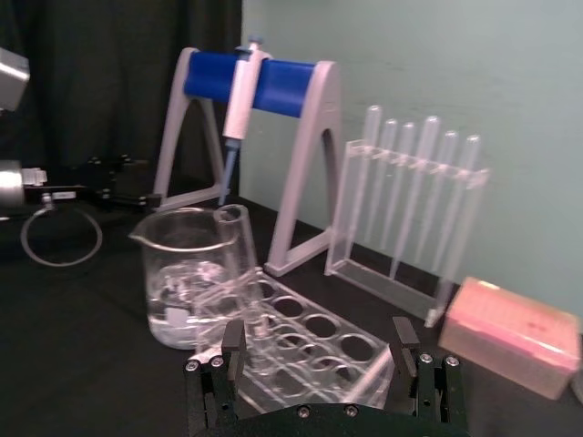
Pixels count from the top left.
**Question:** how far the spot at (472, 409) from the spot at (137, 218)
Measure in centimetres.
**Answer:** That's roughly 54.4 cm.

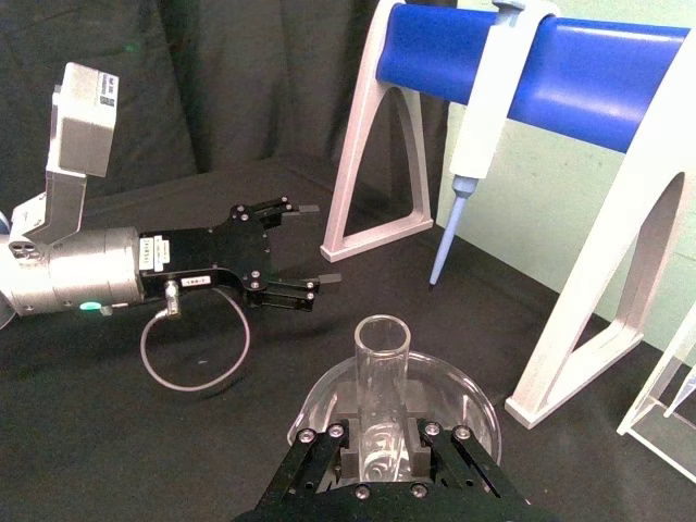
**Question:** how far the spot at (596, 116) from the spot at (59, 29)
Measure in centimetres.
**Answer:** That's roughly 61.6 cm.

